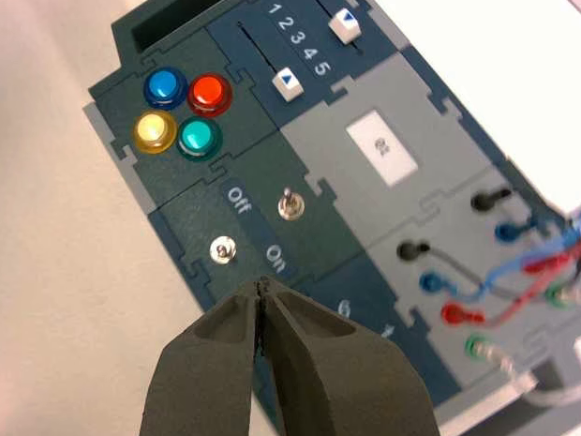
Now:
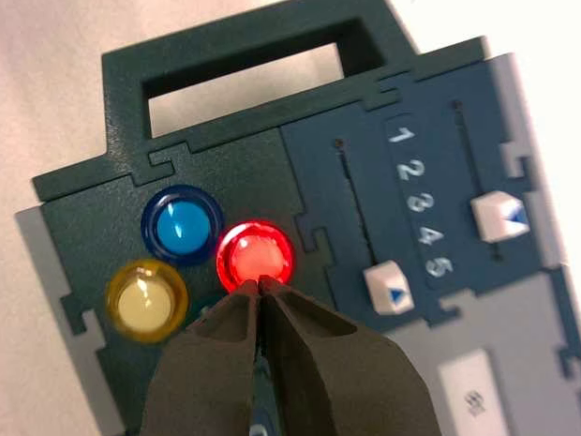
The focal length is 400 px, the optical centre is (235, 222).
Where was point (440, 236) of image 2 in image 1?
[316, 51]
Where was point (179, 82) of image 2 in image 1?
[153, 30]
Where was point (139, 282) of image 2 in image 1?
[148, 120]
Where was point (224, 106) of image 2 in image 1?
hidden
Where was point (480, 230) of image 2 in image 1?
[340, 39]
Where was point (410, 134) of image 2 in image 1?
[279, 6]
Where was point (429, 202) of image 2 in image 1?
[303, 36]
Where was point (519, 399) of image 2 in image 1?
[413, 135]
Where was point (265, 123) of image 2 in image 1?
[197, 27]
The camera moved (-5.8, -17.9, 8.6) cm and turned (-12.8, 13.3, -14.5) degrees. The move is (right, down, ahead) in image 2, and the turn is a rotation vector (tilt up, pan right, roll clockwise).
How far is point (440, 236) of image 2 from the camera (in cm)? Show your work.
Same point in image 1: (316, 51)
Lens distortion: small
With the camera's turn undone = (316, 51) rotated by (12.8, -13.3, 14.5) degrees = (282, -41)
Disparity in y = -41 - 236 = -277 px
Pixels from centre = -41 - 222 = -263 px
Depth = (focal length × move down - pixels from centre × move ahead) / disparity = (400 × (-17.9) - (-263) × 8.6) / (-277) = (-7160 - (-2261.8)) / (-277) = -4898.2 / (-277) = 17.7 cm
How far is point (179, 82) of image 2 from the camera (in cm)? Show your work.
Same point in image 1: (153, 30)
Lens distortion: small
With the camera's turn undone = (153, 30) rotated by (12.8, -13.3, 14.5) degrees = (106, -147)
Disparity in y = -147 - 82 = -229 px
Pixels from centre = -147 - 222 = -369 px
Depth = (focal length × move down - pixels from centre × move ahead) / disparity = (400 × (-17.9) - (-369) × 8.6) / (-229) = (-7160 - (-3173.4)) / (-229) = -3986.6 / (-229) = 17.4 cm
